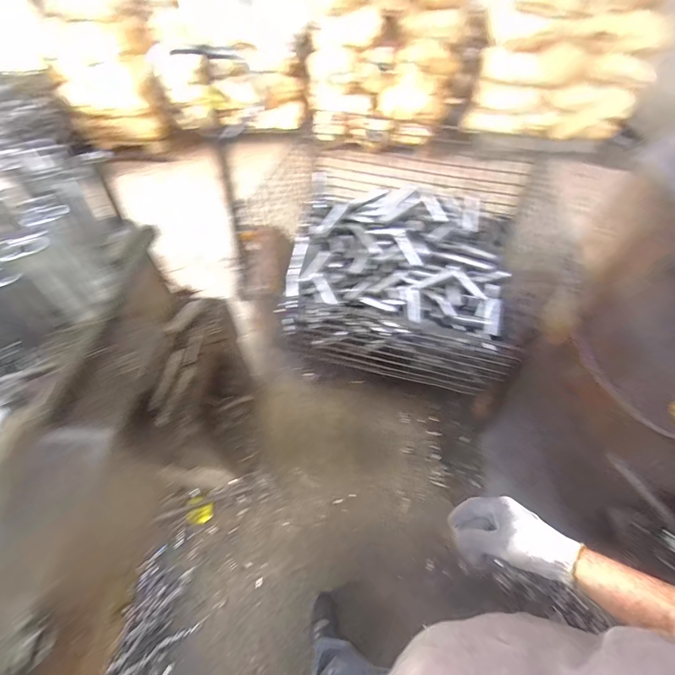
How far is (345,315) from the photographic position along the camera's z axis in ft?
4.535

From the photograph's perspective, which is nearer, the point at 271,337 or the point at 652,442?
the point at 652,442

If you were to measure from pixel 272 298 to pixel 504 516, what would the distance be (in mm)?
1154

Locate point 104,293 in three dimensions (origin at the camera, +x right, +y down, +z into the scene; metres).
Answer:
(-0.544, -0.103, 0.813)

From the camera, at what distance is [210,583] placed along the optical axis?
116.8cm

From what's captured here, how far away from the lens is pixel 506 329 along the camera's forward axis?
4.115 feet

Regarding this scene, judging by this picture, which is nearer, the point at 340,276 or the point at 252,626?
the point at 252,626

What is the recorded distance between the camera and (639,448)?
30.30 inches

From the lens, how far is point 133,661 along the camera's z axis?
1034 mm

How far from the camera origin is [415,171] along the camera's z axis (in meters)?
1.515

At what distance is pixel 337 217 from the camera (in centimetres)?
163.3

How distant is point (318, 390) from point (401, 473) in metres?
0.488

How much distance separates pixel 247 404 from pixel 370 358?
0.539 m

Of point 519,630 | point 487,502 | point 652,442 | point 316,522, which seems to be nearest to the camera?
point 519,630

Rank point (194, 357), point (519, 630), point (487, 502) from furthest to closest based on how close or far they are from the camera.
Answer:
point (194, 357) → point (487, 502) → point (519, 630)

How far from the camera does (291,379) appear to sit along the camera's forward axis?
160.2 cm

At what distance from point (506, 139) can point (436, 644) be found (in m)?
2.399

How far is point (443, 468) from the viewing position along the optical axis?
1384 millimetres

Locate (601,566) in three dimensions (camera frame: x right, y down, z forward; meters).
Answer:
(0.297, 0.257, 0.391)

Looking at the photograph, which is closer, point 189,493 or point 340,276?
point 189,493

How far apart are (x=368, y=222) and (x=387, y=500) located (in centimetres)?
120.9

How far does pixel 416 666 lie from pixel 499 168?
168.4cm

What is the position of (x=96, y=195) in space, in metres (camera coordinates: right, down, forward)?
(-0.604, -0.357, 0.874)
